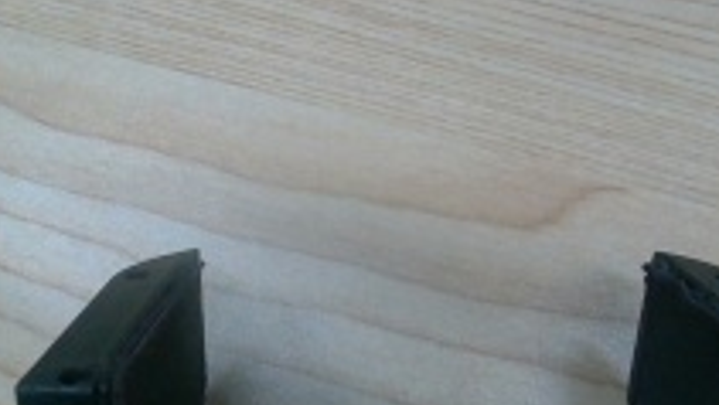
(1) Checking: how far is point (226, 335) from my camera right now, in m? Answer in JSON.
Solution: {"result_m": 0.110}
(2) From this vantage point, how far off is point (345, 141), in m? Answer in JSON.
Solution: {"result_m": 0.133}
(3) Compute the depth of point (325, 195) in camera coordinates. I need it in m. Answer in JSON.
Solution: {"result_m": 0.126}
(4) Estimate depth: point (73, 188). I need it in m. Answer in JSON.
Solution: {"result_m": 0.126}
